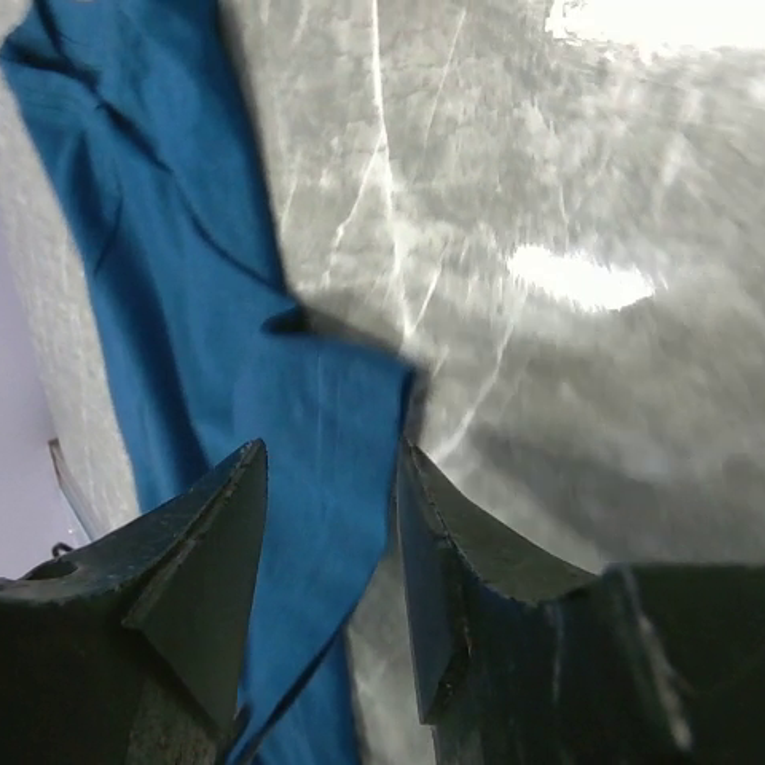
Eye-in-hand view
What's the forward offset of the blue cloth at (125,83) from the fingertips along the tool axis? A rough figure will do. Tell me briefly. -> Close to 14 cm.
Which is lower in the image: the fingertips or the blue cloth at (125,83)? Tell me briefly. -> In the image, the fingertips appear lower than the blue cloth at (125,83).
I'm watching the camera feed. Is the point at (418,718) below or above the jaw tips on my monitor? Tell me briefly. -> The point at (418,718) appears below the jaw tips in the image.
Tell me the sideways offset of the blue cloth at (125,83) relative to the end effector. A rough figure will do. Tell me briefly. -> That's 8 cm to the left.
